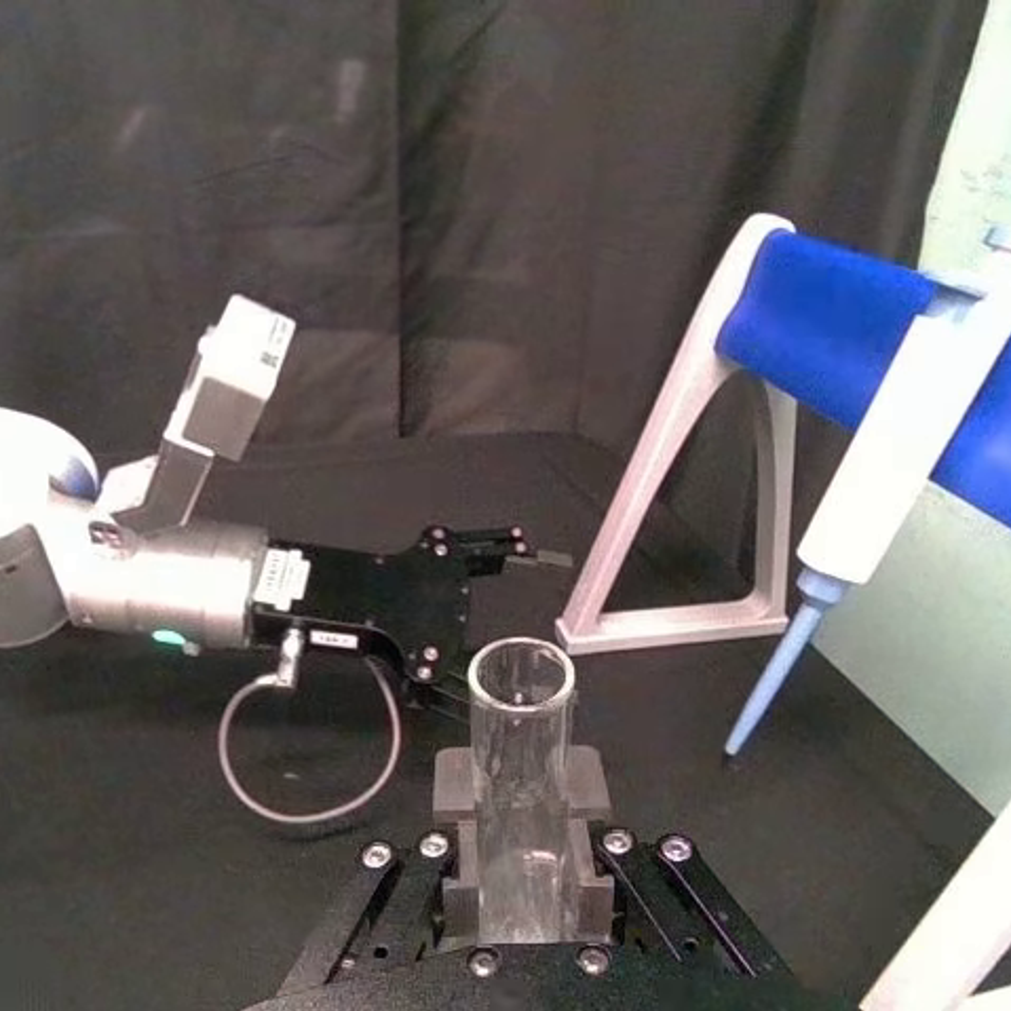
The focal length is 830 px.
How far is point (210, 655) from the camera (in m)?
0.507
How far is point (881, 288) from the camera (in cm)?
35.5
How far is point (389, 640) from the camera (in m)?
0.369
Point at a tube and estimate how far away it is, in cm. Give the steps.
Location: (520, 676)
Endpoints: (475, 790), (566, 790)
Size in the image = 566 - 475 = 91 px
Physical size ≈ 1.5 cm
Distance = focal length × physical size / size in the image = 830 × 1.5 / 91 = 13.7 cm
